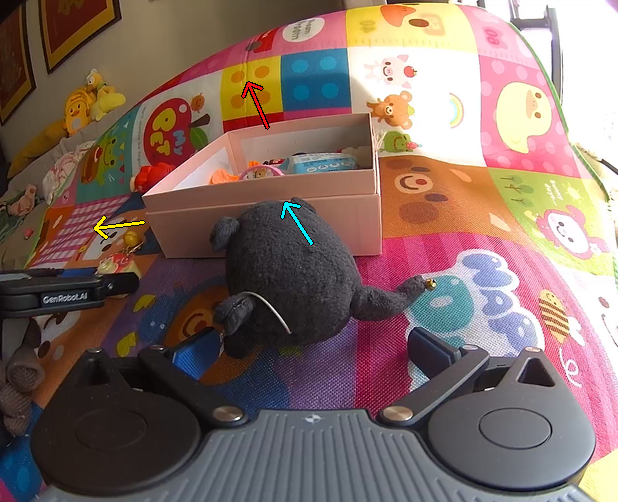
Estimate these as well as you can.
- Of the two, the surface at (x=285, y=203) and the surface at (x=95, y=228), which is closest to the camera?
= surface at (x=285, y=203)
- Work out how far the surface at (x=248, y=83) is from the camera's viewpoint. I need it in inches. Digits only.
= 14.7
